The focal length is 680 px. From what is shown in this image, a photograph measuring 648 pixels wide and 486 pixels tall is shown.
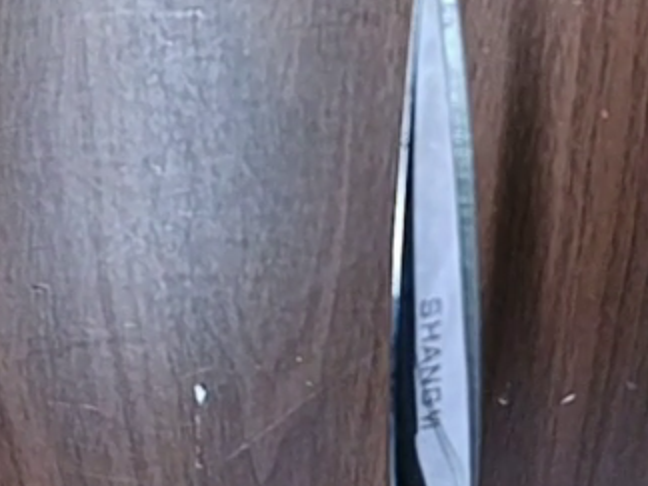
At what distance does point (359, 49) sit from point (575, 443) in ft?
0.27

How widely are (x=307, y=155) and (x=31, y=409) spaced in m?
0.08

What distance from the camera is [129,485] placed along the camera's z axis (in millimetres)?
130

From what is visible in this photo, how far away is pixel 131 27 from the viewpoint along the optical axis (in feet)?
0.35

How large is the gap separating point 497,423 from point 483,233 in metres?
0.04

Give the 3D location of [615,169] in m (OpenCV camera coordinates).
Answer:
(0.048, -0.012, 0.105)

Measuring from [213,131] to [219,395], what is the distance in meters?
0.05

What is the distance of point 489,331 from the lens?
0.11m

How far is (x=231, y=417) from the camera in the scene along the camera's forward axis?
0.405ft

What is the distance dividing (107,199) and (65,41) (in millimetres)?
28

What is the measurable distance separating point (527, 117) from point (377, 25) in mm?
28

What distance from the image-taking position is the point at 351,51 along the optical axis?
104 millimetres

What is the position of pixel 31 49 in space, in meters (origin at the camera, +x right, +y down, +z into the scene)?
(-0.052, -0.033, 0.108)

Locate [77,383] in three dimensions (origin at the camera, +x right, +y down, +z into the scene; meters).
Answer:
(-0.048, 0.027, 0.125)

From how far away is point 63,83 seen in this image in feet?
0.36

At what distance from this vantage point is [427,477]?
0.261ft

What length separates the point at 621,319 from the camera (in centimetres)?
11.1

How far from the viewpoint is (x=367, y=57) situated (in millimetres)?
104
